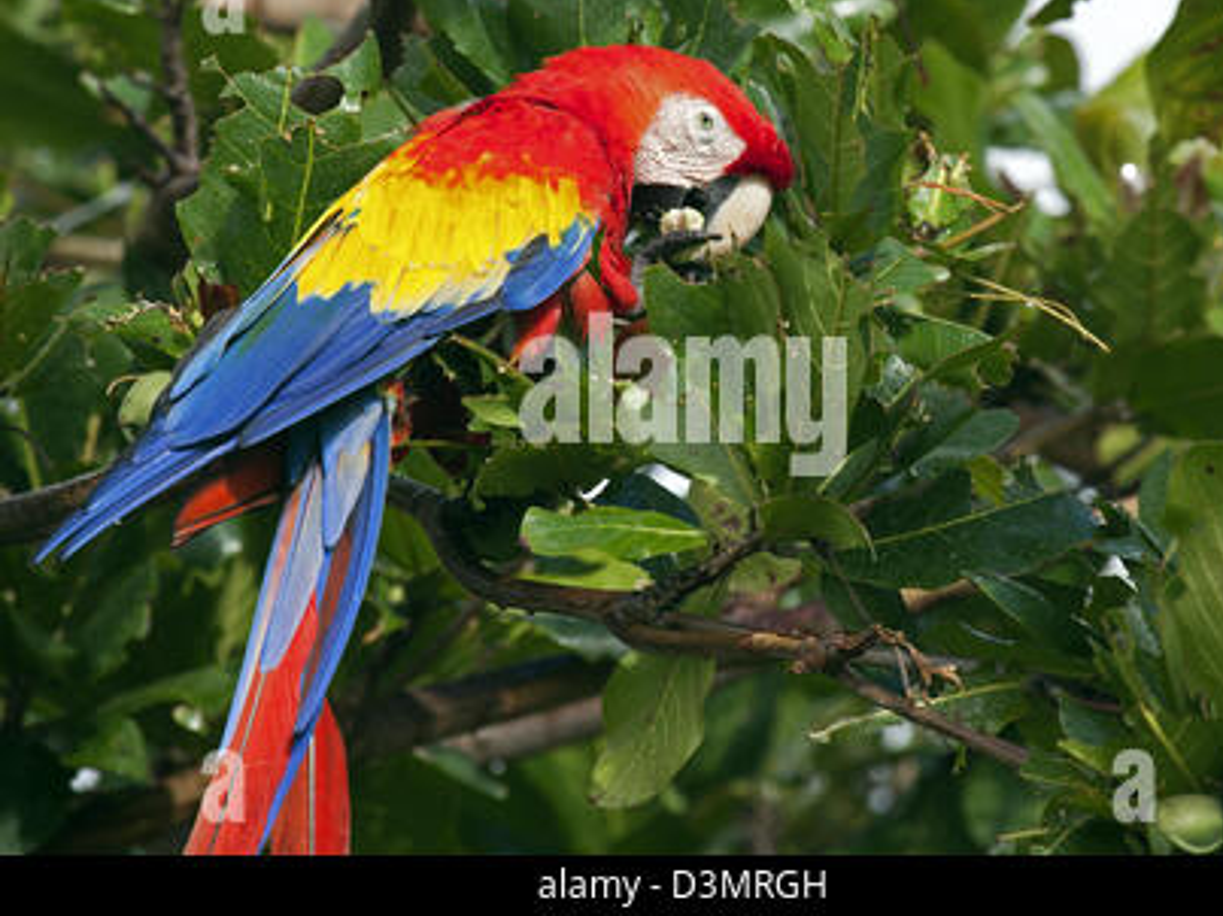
Query: What's the depth of the scarlet macaw in this frame?
(A) 208 centimeters
(B) 89 centimeters
(C) 58 centimeters
(D) 136 centimeters
Result: (D) 136 centimeters
